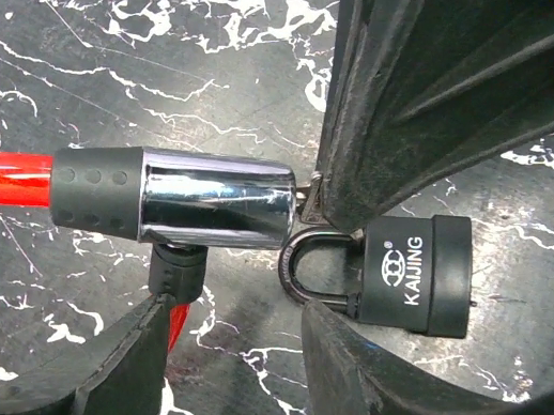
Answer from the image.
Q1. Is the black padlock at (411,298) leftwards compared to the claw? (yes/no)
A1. no

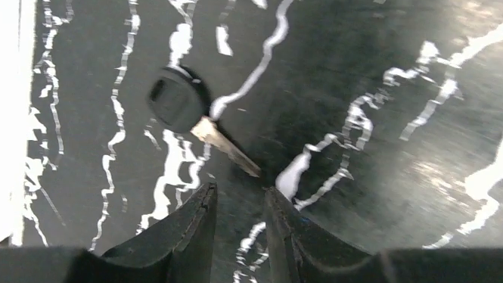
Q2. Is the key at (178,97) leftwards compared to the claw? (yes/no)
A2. yes

